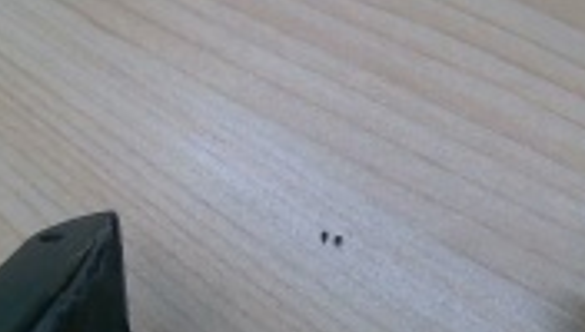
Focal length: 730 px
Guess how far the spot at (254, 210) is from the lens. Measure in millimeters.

116

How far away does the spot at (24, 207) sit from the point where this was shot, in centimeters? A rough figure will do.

12

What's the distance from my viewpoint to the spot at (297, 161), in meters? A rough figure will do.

0.12

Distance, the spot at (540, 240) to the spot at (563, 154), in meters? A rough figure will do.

0.02

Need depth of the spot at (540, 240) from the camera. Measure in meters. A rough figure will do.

0.11

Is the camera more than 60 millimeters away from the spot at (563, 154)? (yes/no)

Yes

